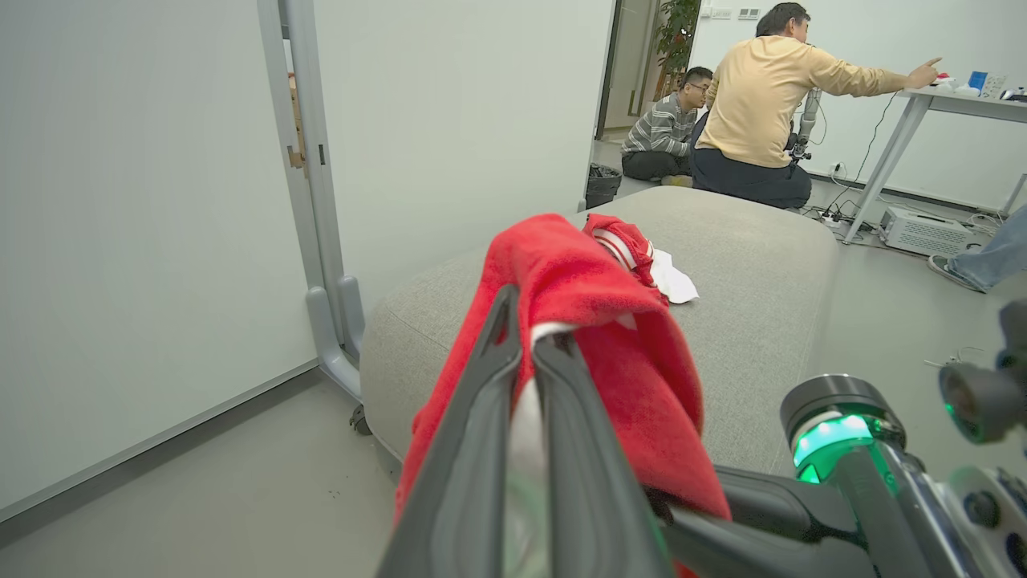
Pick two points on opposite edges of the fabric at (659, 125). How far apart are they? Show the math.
True size ≈ 31.1 cm
Opposite edges: (658, 151), (660, 101)
Apparent size = √((660 − 658)² + (151 − 101)²) = 50 px
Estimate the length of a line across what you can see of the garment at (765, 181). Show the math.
True size ≈ 57.3 cm
Opposite edges: (692, 167), (811, 190)
Apparent size = √((811 − 692)² + (190 − 167)²) = 121 px
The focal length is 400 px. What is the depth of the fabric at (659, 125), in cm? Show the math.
Depth = focal length × true size ÷ apparent size = 400 × 31.1 ÷ 50 = 248.8 cm
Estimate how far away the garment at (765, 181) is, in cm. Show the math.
Depth = focal length × true size ÷ apparent size = 400 × 57.3 ÷ 121 = 189.4 cm
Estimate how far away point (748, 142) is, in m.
1.758
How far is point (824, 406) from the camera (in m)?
0.157
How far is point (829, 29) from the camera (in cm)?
282.5
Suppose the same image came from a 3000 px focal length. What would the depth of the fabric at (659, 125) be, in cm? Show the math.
Depth = focal length × true size ÷ apparent size = 3000 × 31.1 ÷ 50 = 1866.0 cm
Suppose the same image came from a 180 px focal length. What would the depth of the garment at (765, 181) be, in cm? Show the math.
Depth = focal length × true size ÷ apparent size = 180 × 57.3 ÷ 121 = 85.2 cm
